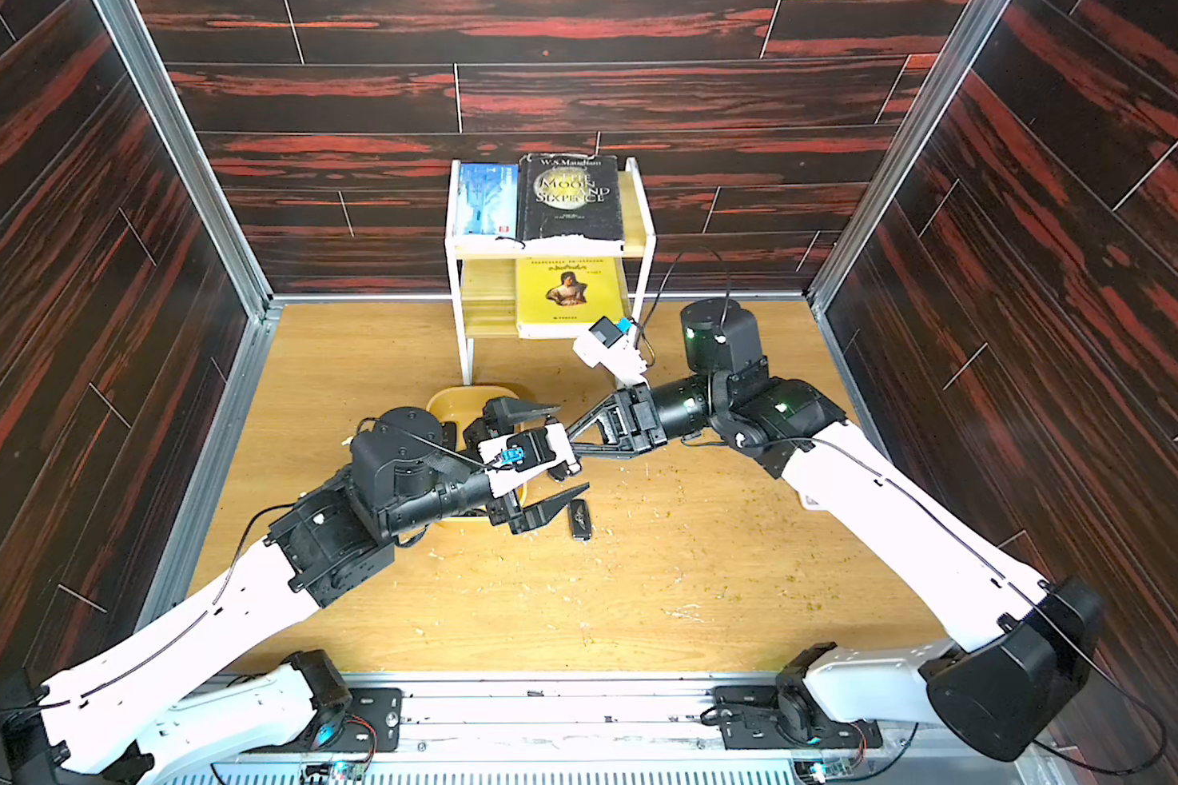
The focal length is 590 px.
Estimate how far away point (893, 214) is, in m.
1.040
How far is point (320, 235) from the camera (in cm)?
113.9
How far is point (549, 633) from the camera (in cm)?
82.4
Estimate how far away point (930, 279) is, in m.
0.930
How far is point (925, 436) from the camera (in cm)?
95.1
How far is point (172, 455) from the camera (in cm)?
96.8
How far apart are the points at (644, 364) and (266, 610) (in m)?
0.414
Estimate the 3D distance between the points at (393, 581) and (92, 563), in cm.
39.9
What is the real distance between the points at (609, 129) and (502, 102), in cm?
18.2
